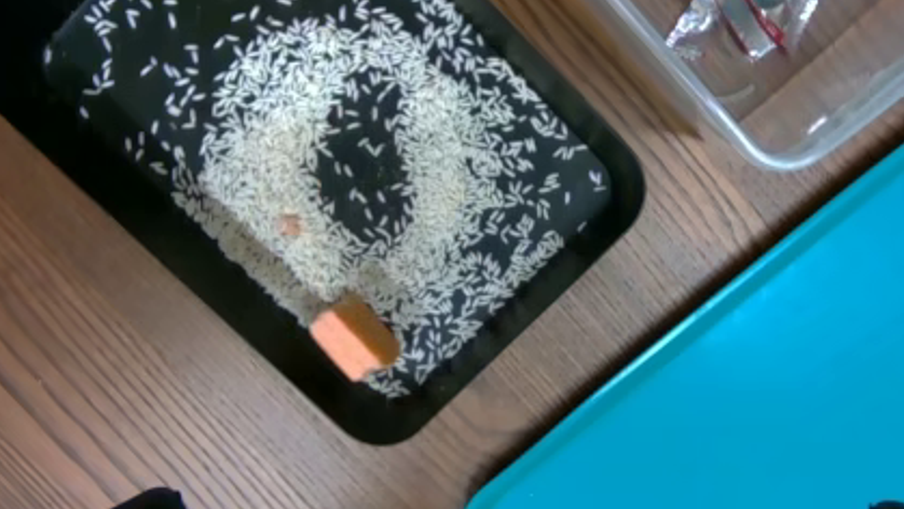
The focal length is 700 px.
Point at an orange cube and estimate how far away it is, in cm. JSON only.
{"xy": [354, 339], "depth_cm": 32.3}
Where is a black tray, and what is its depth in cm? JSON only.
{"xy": [7, 20], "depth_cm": 31.1}
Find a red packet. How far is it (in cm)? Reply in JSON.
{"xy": [756, 22], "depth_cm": 32.0}
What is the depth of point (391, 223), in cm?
35.1
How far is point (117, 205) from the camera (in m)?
0.33
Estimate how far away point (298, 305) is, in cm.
35.7
